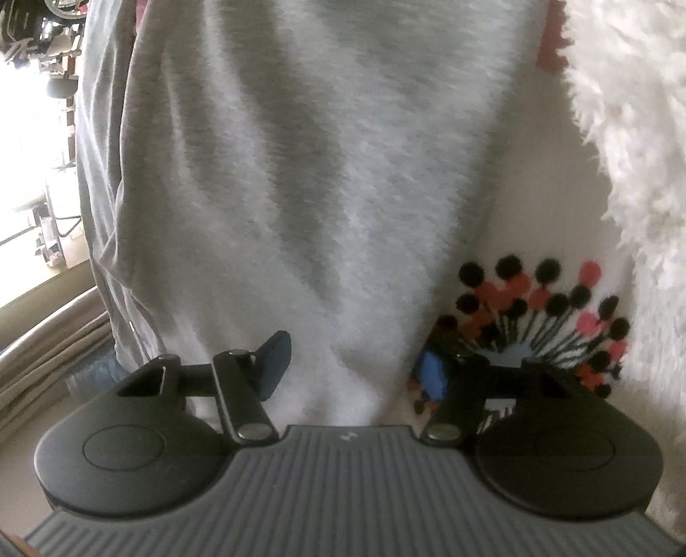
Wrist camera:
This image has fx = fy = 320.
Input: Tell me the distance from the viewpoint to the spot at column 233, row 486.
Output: The spot at column 233, row 486 has a depth from the camera of 4.1 cm.
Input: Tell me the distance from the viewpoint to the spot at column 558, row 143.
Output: The spot at column 558, row 143 has a depth from the camera of 7.3 cm.
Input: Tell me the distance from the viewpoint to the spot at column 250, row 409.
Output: The spot at column 250, row 409 has a depth from the camera of 6.4 cm.
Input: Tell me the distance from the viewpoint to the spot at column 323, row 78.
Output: The spot at column 323, row 78 has a depth from the camera of 9.0 cm.
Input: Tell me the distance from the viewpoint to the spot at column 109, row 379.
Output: The spot at column 109, row 379 has a depth from the camera of 111.1 cm.
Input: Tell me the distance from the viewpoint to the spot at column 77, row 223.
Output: The spot at column 77, row 223 has a depth from the camera of 145.3 cm.
